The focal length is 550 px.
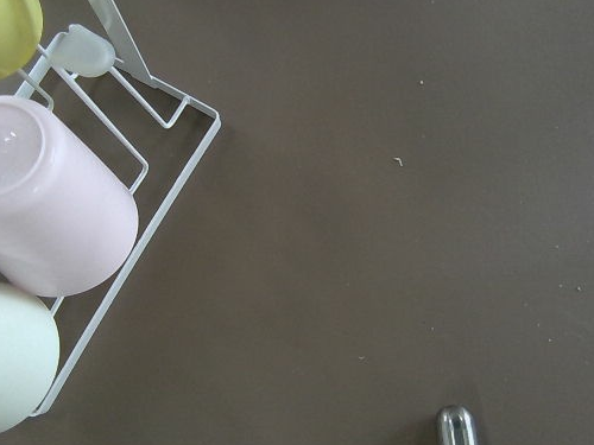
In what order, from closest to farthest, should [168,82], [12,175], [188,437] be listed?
[12,175]
[188,437]
[168,82]

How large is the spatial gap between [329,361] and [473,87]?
0.732ft

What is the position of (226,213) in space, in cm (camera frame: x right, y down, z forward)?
(-4.9, -0.7, 37.9)

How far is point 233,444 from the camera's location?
0.347 metres

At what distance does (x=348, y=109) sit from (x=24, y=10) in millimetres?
213

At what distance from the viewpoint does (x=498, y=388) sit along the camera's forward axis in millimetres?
361

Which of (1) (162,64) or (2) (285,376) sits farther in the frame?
(1) (162,64)

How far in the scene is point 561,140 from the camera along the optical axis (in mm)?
399

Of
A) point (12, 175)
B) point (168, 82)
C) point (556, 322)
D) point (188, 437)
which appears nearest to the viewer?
point (12, 175)

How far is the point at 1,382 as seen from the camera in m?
0.239

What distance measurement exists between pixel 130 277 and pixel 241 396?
0.355 ft

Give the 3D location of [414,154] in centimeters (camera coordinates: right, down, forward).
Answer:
(8.3, -4.8, 39.3)

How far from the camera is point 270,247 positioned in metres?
0.375

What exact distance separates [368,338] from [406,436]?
0.213 ft

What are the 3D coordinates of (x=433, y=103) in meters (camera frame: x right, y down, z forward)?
(0.099, -0.086, 0.402)

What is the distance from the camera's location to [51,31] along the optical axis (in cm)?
40.3

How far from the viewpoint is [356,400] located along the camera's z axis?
0.356m

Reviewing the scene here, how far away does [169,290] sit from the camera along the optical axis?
36.7 centimetres

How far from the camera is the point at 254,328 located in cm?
36.4

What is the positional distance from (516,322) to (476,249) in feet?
0.178

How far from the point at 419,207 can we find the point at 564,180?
0.348ft

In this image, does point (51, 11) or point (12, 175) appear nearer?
point (12, 175)

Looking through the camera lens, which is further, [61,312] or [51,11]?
[51,11]
